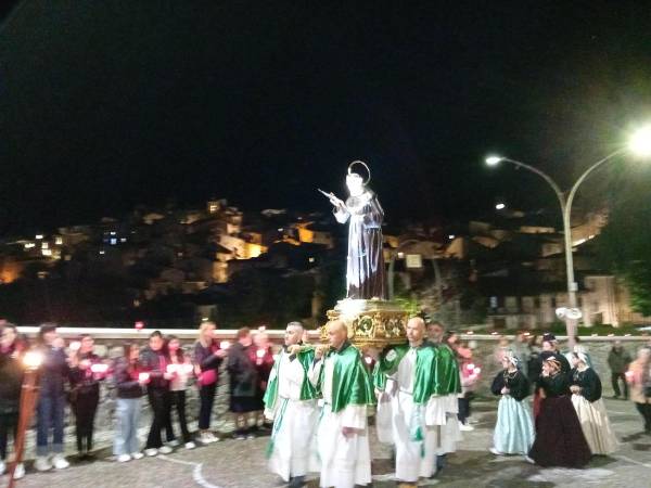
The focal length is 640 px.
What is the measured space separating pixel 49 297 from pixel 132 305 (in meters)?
5.66

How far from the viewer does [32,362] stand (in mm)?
5219

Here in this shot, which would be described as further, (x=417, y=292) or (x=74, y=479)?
(x=417, y=292)

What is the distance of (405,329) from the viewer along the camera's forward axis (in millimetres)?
10016

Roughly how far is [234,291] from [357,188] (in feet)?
107

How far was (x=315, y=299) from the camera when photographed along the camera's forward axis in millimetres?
46156

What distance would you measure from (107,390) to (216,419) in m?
2.44

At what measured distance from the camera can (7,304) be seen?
38312mm

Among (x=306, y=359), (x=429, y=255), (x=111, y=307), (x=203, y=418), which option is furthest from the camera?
(x=429, y=255)

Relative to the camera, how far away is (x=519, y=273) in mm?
53406

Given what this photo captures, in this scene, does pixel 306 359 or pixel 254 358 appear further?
pixel 254 358

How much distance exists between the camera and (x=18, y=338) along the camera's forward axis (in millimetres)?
8922

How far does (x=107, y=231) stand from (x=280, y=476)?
56414 mm

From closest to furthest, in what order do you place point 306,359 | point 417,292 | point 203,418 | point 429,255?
point 306,359, point 203,418, point 417,292, point 429,255

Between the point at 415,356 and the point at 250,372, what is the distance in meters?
4.24

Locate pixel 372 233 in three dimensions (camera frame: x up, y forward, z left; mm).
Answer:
(173, 10773, -792)

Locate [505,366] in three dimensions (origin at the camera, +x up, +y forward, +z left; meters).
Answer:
(-1.82, 9.59, -2.68)

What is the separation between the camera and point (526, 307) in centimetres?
5194

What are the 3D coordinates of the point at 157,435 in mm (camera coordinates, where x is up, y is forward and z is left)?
(-2963, 9938, 2594)

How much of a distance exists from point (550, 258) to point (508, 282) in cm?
607

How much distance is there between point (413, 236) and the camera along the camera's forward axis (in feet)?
207

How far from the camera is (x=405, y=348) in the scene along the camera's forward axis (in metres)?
8.48
